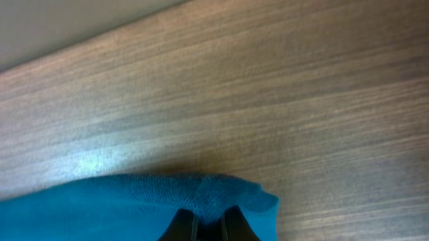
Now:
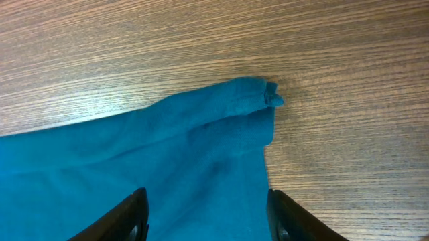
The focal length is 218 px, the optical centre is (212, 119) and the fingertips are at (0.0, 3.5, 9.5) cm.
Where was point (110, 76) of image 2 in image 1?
[111, 135]
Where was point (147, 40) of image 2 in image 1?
[145, 100]
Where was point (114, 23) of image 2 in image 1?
[113, 87]
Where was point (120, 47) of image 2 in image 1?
[119, 108]
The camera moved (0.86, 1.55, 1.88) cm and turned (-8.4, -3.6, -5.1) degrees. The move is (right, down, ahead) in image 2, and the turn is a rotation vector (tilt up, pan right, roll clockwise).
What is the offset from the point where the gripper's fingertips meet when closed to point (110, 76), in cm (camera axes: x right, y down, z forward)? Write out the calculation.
Same point in image 1: (111, 135)
Lens distortion: small
Corrected for the turn = (111, 135) rotated by (8.4, 3.6, 5.1) degrees = (127, 95)
Shift in y = 95 - 76 = 19 px
Pixels from centre = 95 - 119 = -24 px
Depth = (focal length * move down - pixels from centre * move ahead) / shift = (218 * 1.55 - (-24) * 1.88) / 19 = (337.9 - (-45.12)) / 19 = 383.02 / 19 = 20.2 cm
Right of the camera = (x - centre x) * depth / focal length = (110 - 212) * 20.2 / 218 = -9.5 cm
Down from the camera = (y - centre y) * depth / focal length = (76 - 119) * 20.2 / 218 = -4.0 cm
From the fingertips = (right, down, depth) - fingertips = (-9.5, -4.0, 20.2) - (0.0, 3.5, 9.5) = (-9.5, -7.5, 10.7) cm
Between the fingers? no
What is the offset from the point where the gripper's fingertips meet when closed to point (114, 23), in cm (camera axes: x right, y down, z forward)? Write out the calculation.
Same point in image 1: (113, 87)
Lens distortion: small
Corrected for the turn = (113, 87) rotated by (8.4, 3.6, 5.1) degrees = (131, 46)
Shift in y = 46 - 23 = 23 px
Pixels from centre = 46 - 119 = -73 px
Depth = (focal length * move down - pixels from centre * move ahead) / shift = (218 * 1.55 - (-73) * 1.88) / 23 = (337.9 - (-137.24)) / 23 = 475.14 / 23 = 20.7 cm
Right of the camera ~ -9.4 cm
Down from the camera ~ -9.3 cm
From the fingertips = (right, down, depth) - fingertips = (-9.4, -9.3, 20.7) - (0.0, 3.5, 9.5) = (-9.4, -12.8, 11.2) cm
Between the fingers? no
